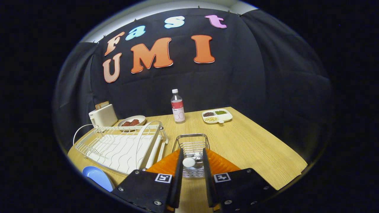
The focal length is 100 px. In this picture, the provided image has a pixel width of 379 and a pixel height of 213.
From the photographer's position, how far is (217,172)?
0.075 m

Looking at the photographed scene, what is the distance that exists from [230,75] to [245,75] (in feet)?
0.404

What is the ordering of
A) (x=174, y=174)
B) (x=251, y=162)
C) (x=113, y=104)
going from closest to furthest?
(x=174, y=174)
(x=251, y=162)
(x=113, y=104)

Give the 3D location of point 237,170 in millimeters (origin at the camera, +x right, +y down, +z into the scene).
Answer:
(42, 64, 65)

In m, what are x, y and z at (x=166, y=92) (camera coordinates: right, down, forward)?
(-0.183, -0.148, 0.669)

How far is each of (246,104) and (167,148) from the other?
26.84 inches

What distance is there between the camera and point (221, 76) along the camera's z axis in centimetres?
64.0

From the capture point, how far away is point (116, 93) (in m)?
0.655

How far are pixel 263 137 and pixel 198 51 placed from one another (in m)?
0.701

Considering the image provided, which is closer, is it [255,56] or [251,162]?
[251,162]

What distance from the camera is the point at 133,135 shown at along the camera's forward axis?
379 millimetres

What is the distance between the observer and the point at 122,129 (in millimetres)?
353

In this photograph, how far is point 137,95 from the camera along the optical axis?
0.668 meters

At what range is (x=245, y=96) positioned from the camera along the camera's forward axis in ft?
2.207

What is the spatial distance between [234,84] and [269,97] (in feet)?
1.101

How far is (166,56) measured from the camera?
0.574m

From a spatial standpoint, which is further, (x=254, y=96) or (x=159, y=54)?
(x=254, y=96)
